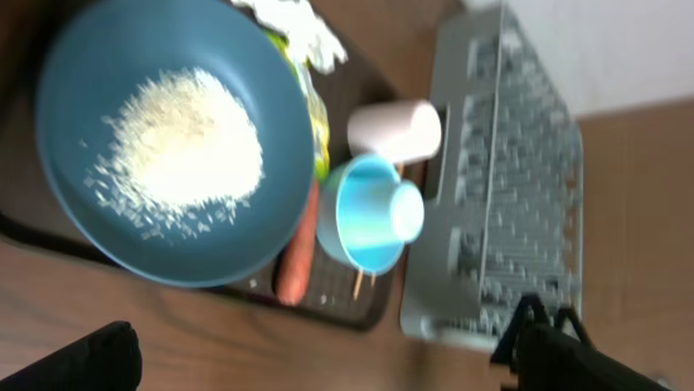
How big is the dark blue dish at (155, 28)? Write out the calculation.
Physical size ≈ 20.5 cm
Opposite edges: (79, 14), (271, 258)
Apparent size = √((271 - 79)² + (258 - 14)²) = 310 px
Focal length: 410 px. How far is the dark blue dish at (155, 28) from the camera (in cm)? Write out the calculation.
Distance from the camera = focal length × physical size / apparent size = 410 × 20.5 / 310 = 27.1 cm
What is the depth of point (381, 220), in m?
0.385
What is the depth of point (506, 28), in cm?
61.4
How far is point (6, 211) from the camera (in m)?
0.236
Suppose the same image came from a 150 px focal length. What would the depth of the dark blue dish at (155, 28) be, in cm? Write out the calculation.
Distance from the camera = focal length × physical size / apparent size = 150 × 20.5 / 310 = 9.9 cm
